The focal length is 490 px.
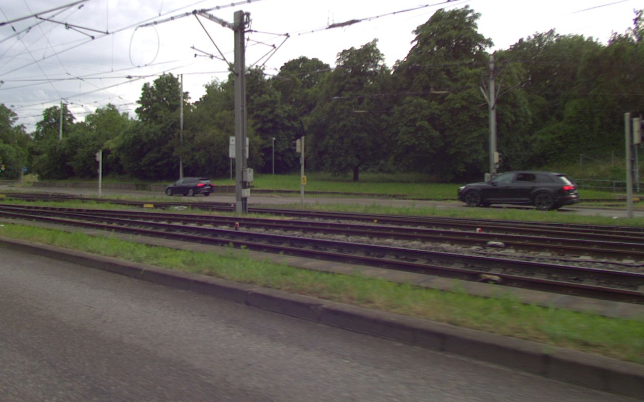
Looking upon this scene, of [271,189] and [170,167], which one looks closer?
[271,189]

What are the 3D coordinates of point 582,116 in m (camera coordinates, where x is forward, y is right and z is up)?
(46.49, 22.95, 7.48)

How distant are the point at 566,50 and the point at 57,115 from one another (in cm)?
6714

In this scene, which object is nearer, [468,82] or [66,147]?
[468,82]

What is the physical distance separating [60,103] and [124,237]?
191 ft

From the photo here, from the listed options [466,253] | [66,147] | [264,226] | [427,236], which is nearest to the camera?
[466,253]

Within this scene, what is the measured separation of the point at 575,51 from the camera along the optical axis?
5245cm

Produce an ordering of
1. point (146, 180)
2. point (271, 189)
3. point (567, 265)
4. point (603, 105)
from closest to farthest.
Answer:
point (567, 265), point (271, 189), point (603, 105), point (146, 180)

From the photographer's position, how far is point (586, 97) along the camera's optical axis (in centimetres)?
4920

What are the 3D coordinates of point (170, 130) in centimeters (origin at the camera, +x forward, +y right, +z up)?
(4519, -1444, 646)

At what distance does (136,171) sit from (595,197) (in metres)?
39.6

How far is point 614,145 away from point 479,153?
1641cm

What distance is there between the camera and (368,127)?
40.5 m

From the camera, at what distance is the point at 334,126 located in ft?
133

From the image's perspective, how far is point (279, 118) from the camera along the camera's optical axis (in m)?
53.1

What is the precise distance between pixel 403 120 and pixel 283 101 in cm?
2293

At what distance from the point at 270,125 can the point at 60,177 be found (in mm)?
27854

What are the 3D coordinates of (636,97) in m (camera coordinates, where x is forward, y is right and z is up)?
(46.08, 27.29, 8.92)

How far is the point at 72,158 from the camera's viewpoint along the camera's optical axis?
5295 cm

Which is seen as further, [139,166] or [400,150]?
[139,166]

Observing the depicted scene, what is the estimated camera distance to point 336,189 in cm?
3793

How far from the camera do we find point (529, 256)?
971cm

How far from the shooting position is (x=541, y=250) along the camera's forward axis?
10.4 meters
